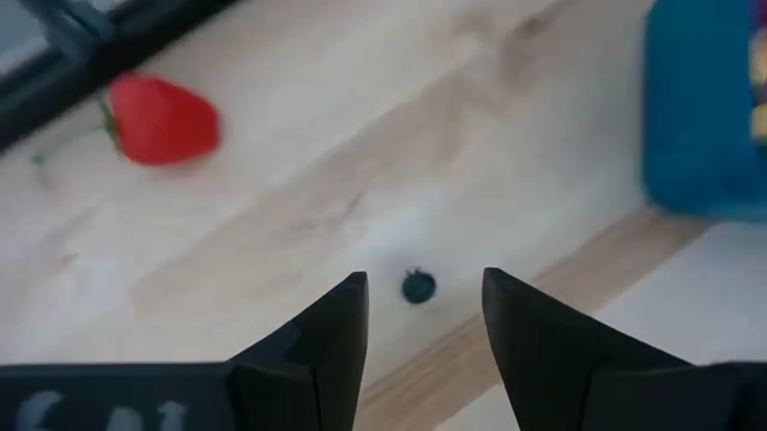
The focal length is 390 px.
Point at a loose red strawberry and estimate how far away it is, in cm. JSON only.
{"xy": [162, 120], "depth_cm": 16.1}
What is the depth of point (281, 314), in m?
0.18
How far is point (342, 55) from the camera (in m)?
0.20
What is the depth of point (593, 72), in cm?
19.3
